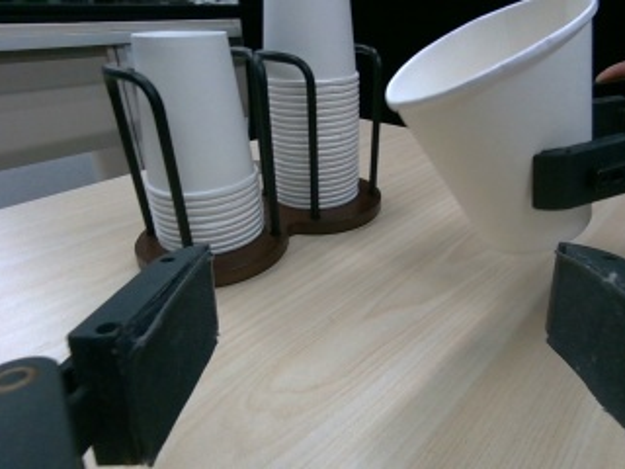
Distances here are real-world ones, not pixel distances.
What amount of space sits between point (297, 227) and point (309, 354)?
0.457 ft

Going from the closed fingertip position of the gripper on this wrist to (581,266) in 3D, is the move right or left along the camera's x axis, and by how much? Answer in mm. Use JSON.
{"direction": "right", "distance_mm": 32}

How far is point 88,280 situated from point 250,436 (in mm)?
265

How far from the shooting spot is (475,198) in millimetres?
194

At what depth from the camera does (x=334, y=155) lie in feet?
1.128

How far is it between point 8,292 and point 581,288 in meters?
0.475

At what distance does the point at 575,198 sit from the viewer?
0.167 m

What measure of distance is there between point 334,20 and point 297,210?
151 mm

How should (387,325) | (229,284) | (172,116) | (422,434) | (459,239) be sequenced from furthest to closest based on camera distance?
1. (229,284)
2. (459,239)
3. (172,116)
4. (387,325)
5. (422,434)

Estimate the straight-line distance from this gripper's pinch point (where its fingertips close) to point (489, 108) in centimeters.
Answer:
8.7

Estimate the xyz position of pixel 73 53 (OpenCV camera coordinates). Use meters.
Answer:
(-0.563, -0.428, 1.051)

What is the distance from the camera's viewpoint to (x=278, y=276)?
1.054 feet

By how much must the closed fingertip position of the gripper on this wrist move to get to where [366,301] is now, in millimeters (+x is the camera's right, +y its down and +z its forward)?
(15, 35, 156)

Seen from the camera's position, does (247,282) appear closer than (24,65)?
Yes

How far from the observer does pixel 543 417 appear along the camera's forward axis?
0.170 meters

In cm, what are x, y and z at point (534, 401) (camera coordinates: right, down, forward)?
(9.7, 7.3, 17.7)

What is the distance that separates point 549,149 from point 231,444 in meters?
0.193

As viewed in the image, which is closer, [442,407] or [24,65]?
[442,407]

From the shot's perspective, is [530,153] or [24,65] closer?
[530,153]

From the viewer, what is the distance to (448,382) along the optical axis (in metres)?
0.198

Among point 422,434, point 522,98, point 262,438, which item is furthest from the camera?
point 262,438

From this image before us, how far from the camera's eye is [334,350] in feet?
0.781

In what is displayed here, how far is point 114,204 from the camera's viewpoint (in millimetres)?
570

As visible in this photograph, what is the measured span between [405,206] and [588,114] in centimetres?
20.7

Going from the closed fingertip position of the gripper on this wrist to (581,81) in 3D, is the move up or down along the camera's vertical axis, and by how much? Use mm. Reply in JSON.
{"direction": "up", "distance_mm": 68}

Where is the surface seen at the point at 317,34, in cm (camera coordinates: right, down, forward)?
(0.4, -14.2, 30.2)

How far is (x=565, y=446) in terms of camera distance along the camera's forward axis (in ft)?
0.515
